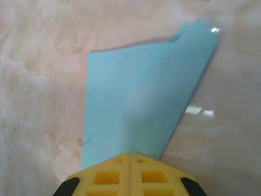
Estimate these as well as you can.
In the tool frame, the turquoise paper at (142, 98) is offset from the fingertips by 6 mm right, 34 mm up and 13 mm forward.
